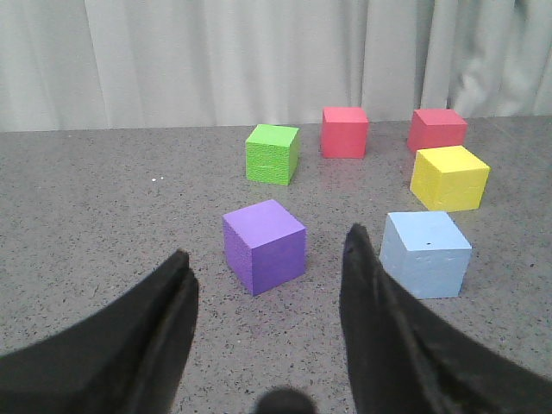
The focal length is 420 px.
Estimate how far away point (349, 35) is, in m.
0.690
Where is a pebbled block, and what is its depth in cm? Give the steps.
Position in the image: (449, 176)
Endpoints: (450, 147), (450, 210)
Size in pixels = 210 - 147 = 63 px
Real size: about 8.1 cm
Distance from the camera = focal length * real size / size in pixels = 420 * 8.1 / 63 = 54.0 cm
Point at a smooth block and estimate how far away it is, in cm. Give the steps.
Position in the image: (272, 146)
Endpoints: (269, 182), (274, 126)
Size in pixels = sqrt((274 - 269)^2 + (182 - 126)^2) = 56 px
Real size: about 7.9 cm
Distance from the camera = focal length * real size / size in pixels = 420 * 7.9 / 56 = 59.2 cm
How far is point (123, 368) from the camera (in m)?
0.071
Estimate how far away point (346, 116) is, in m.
0.632
